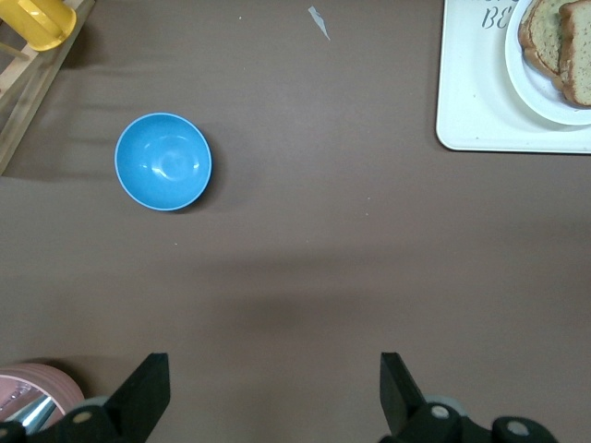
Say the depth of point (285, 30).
approx. 52.1 centimetres
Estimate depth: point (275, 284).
approx. 56.7 centimetres
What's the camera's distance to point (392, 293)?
approx. 56.8 centimetres
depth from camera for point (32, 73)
approx. 49.8 centimetres
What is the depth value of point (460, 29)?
approx. 52.3 centimetres
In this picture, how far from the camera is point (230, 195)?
approx. 55.0 centimetres
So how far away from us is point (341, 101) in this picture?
approx. 53.3 centimetres
